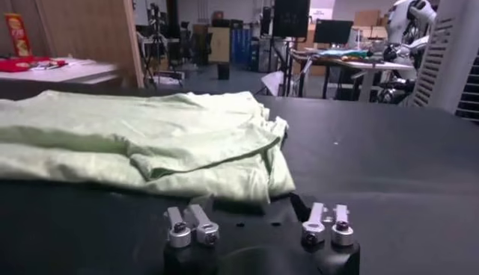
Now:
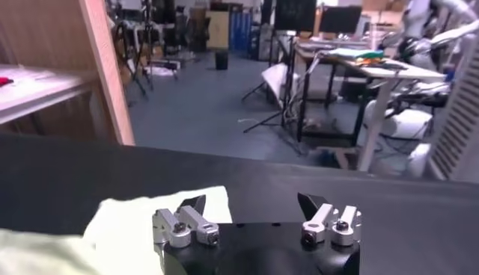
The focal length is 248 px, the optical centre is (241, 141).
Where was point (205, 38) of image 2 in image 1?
[207, 52]
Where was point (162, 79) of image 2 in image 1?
[168, 87]
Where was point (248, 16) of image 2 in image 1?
[247, 31]
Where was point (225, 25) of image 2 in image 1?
[226, 40]
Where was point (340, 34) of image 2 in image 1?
[333, 44]
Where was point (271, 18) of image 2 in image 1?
[269, 28]
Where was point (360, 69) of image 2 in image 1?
[344, 63]
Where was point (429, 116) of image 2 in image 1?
hidden
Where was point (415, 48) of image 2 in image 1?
[396, 52]
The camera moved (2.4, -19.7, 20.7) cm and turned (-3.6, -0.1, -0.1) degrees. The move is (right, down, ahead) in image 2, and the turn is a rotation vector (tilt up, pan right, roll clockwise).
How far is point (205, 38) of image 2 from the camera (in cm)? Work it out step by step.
In image 1: (207, 52)
Lens distortion: small
Without the rotation = (207, 52) rotated by (3.6, 0.1, 0.1) degrees = (207, 34)
Shift in y = 34 - 38 = -4 px, too small to triangulate
Depth by eye ≈ 691.3 cm
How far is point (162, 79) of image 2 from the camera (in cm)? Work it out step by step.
In image 1: (168, 87)
Lens distortion: small
Without the rotation = (168, 87) rotated by (3.6, 0.1, 0.1) degrees = (167, 70)
Shift in y = 70 - 79 = -9 px, too small to triangulate
Depth by eye ≈ 408.0 cm
